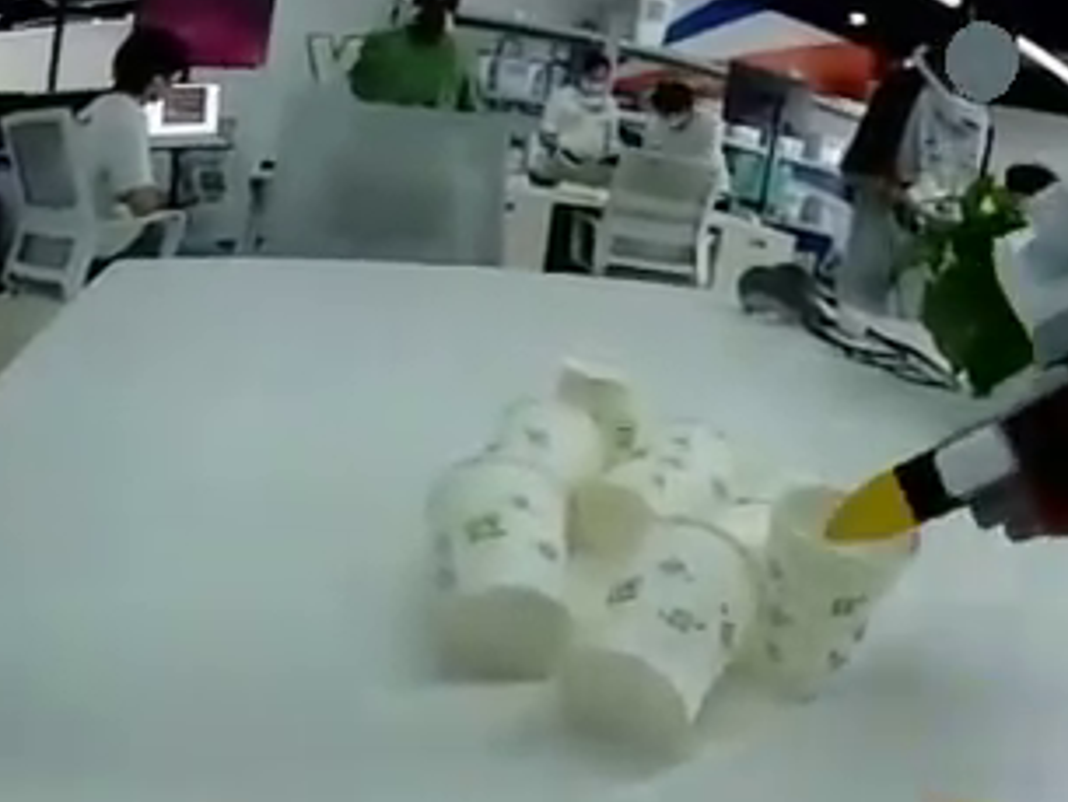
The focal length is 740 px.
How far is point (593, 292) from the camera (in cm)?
109.4
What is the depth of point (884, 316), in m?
1.391
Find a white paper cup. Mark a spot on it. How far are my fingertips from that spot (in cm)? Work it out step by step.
Where the fingertips would meet: pixel (590, 777), depth ≈ 12.4 cm
White paper cup: pixel (495, 509), depth ≈ 32.3 cm
Ahead = object depth - fingertip depth = 32.3 - 12.4 = 19.9 cm
Right of the fingertips ≈ -4.6 cm
Down from the fingertips ≈ -4.3 cm
Total distance = √(ahead² + right² + down²) = √(19.9² + (-4.6)² + (-4.3)²) = 20.9 cm
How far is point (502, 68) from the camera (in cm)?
423.0
